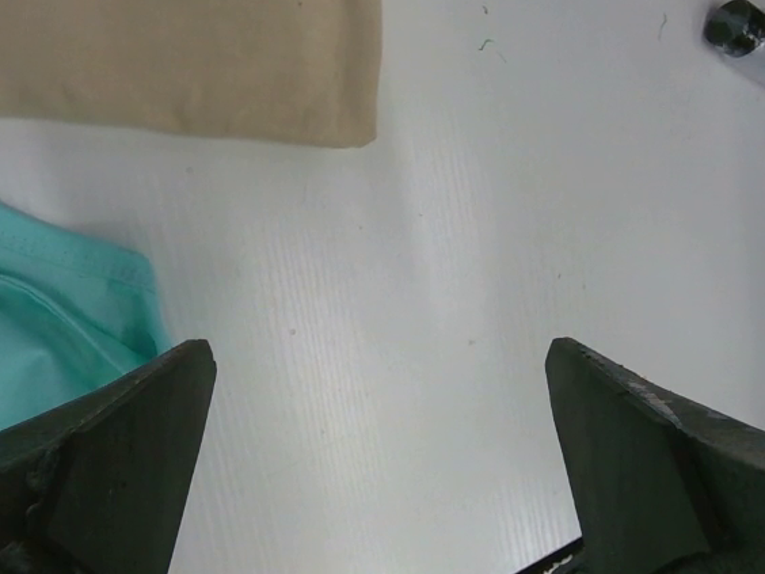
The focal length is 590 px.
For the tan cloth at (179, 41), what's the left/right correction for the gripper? 0.077 m left
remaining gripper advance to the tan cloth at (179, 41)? about 0.134 m
